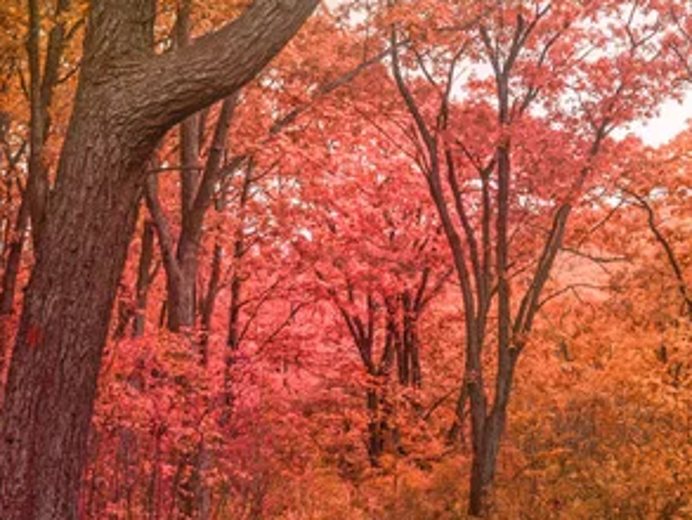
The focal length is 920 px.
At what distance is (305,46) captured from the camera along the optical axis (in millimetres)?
16642

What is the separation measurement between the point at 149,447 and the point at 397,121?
1055cm

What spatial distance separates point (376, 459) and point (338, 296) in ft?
14.0

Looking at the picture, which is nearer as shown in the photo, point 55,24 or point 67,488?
point 67,488

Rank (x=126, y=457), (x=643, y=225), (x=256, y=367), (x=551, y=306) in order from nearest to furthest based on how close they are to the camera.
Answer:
(x=126, y=457)
(x=256, y=367)
(x=643, y=225)
(x=551, y=306)

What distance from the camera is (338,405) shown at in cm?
2291

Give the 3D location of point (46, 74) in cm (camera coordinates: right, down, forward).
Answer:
(-380, -239, 1238)

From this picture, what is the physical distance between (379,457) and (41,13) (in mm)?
13713

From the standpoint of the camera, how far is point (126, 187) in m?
6.00

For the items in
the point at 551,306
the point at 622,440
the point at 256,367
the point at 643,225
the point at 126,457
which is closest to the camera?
the point at 126,457

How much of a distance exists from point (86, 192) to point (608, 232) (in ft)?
57.8

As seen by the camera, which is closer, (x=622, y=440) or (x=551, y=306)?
(x=622, y=440)

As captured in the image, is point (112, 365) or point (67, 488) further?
point (112, 365)

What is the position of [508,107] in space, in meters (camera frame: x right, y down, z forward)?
(3.19, -2.98, 17.71)

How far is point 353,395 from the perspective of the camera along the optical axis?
79.7 feet

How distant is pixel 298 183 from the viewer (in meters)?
21.5

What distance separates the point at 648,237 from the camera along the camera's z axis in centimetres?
2286

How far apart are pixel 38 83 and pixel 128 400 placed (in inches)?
247

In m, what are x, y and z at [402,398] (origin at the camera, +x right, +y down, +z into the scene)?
(1.47, 3.48, 23.46)

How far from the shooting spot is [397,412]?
2285cm

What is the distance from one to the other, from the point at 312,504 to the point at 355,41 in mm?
9712

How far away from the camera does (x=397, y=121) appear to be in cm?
1784

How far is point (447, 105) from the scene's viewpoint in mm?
18101
